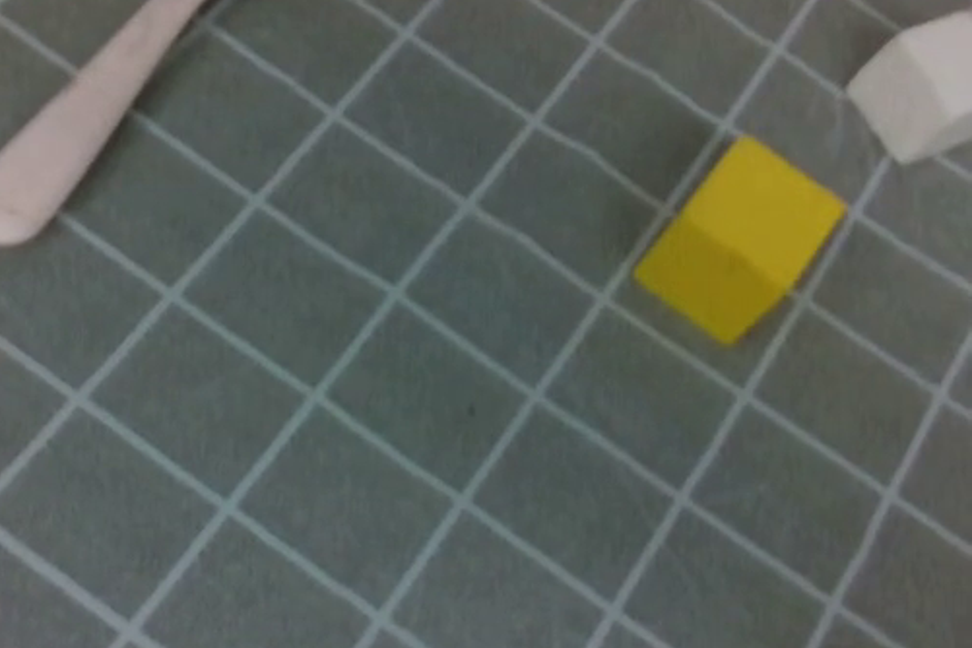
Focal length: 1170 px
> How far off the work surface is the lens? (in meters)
0.294
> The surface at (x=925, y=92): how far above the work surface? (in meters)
0.024
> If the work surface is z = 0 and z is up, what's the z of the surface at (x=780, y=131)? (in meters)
0.000
